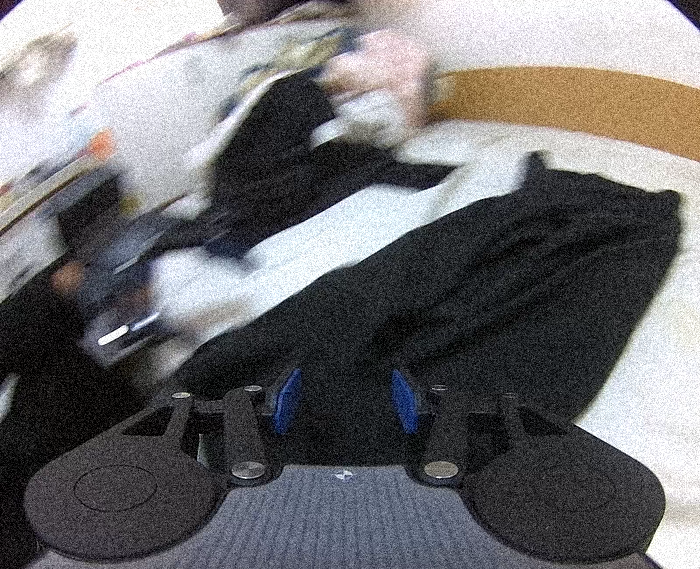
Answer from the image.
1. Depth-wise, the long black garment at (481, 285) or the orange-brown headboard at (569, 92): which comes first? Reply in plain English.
Closer: the long black garment
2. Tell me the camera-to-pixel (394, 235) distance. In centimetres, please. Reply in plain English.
Depth: 41.3 cm.
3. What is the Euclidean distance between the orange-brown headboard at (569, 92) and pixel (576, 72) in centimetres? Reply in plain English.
Around 8.1 cm.
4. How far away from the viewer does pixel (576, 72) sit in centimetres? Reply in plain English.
It's 63.1 cm away.
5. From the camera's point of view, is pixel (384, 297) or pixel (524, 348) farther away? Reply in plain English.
Pixel (384, 297), it's more distant.
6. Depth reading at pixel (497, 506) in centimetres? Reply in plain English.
The depth is 4.1 cm.
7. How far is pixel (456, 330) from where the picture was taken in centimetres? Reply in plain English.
Roughly 22.2 cm from the viewpoint.
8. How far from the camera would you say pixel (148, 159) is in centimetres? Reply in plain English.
Somewhere near 112.7 cm.
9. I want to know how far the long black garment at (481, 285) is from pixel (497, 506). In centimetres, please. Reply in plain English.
24.2 cm or so.
